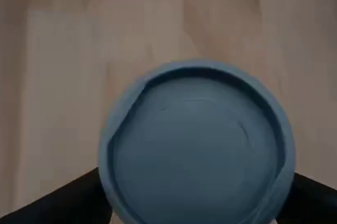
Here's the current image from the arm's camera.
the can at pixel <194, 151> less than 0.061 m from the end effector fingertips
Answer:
Yes
